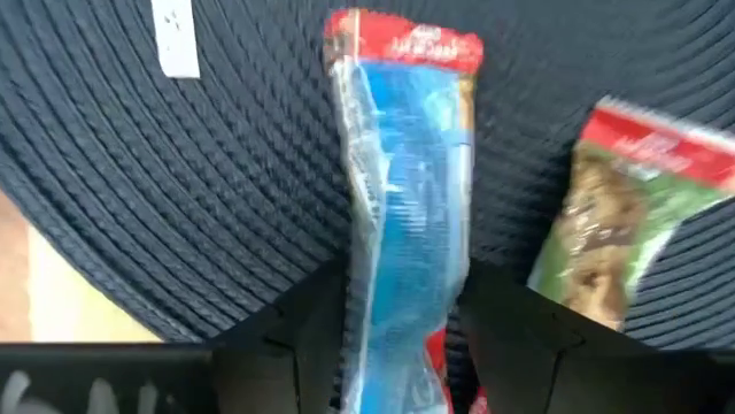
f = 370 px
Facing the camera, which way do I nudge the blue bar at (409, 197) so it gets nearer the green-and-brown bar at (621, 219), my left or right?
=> Left
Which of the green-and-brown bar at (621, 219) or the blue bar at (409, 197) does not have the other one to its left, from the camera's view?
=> The blue bar
